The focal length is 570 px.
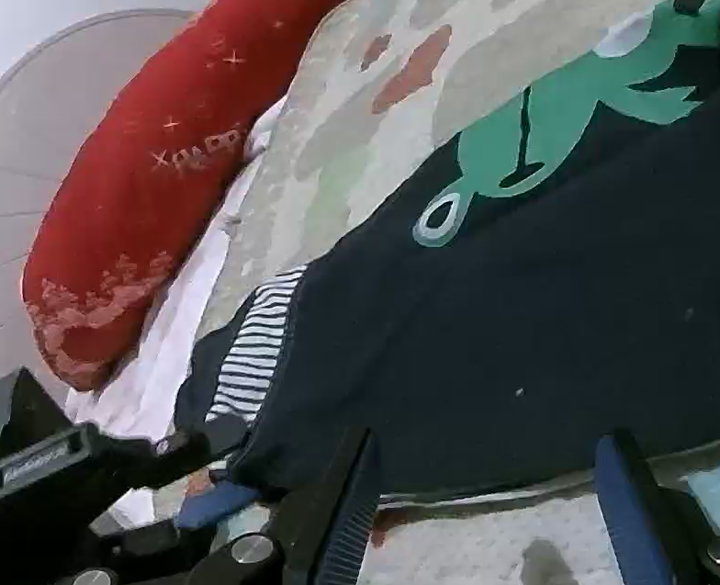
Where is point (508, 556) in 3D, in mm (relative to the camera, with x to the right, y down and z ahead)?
(41, 80, 153)

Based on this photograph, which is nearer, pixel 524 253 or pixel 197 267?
pixel 524 253

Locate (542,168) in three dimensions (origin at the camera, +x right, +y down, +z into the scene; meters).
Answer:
(0.067, -0.047, 0.199)

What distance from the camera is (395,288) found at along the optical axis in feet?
0.800

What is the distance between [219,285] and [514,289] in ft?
1.349

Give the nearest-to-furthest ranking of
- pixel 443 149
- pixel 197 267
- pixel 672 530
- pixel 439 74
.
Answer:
pixel 672 530
pixel 443 149
pixel 439 74
pixel 197 267

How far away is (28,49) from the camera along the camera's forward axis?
4.865ft

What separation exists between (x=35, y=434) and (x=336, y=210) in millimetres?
248

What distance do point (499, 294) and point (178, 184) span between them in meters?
0.718

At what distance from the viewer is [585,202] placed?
0.171m

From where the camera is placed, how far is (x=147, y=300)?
3.005ft

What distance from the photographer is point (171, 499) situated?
40.4 centimetres

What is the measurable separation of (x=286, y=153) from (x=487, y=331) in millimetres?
442

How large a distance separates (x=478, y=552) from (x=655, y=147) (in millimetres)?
141

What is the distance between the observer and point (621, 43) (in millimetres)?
176

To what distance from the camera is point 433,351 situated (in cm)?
20.7

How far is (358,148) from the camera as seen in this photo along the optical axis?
0.423 metres

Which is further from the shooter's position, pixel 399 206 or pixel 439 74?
pixel 439 74

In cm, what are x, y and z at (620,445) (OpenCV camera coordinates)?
(5.0, 3.0, 9.9)

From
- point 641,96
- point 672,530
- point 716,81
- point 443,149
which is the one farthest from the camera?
point 443,149

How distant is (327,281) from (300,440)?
84 millimetres

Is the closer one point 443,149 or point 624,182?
point 624,182

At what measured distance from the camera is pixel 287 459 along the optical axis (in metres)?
0.246
